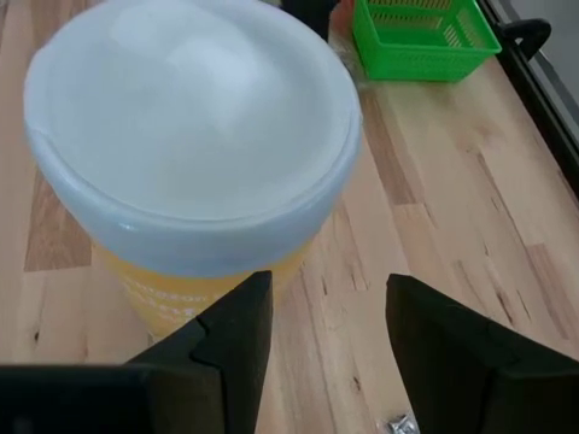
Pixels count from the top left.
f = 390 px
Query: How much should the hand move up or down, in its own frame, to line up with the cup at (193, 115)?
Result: up by 4.3 cm
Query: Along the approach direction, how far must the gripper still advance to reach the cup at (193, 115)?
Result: about 2.9 cm
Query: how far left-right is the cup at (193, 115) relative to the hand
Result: left by 4.2 cm
